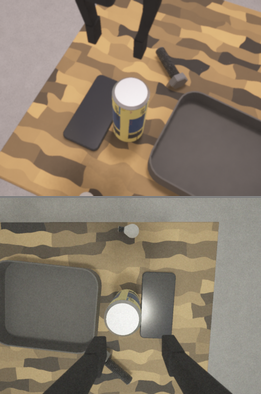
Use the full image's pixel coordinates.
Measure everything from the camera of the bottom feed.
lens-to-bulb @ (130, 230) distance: 33 cm
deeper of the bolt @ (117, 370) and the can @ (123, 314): The bolt
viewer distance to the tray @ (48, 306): 38 cm
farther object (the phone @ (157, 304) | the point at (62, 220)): The point at (62, 220)
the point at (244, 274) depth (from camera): 115 cm
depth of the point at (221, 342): 122 cm
